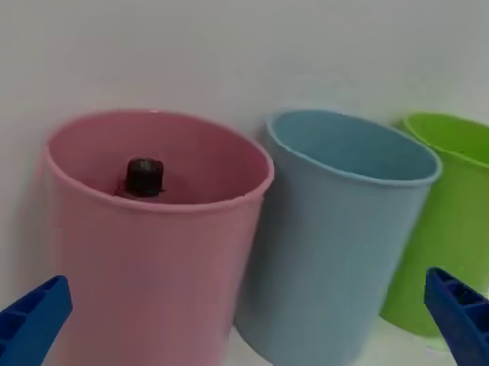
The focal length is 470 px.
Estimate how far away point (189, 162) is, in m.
0.422
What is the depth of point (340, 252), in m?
0.400
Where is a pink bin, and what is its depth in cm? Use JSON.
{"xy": [148, 293], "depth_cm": 30.5}
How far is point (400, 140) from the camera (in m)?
0.483
